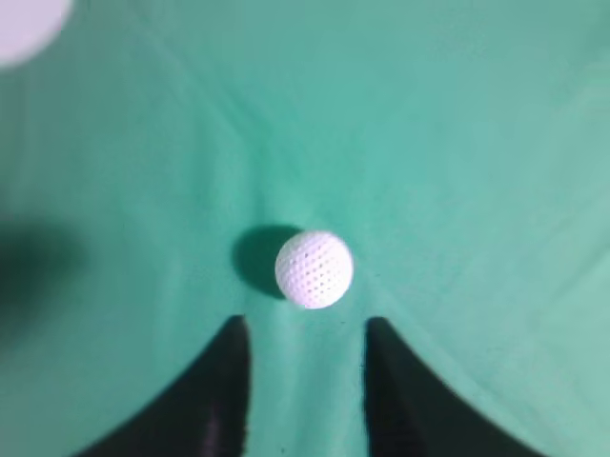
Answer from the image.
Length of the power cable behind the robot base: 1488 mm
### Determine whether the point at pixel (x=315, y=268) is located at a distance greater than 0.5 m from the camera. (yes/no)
No

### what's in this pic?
A white dimpled ball that looks like a golf ball sits on a green surface, with two dark gripper fingers at the bottom and part of a blurry pale object in the top left corner.

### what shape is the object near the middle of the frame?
It's round, like a sphere.

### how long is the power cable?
The power cable is 1488 mm long.

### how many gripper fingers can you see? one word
Two

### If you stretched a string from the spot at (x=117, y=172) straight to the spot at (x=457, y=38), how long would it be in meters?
0.225

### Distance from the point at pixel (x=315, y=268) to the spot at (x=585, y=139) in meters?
0.185

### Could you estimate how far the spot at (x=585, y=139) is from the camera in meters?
0.286

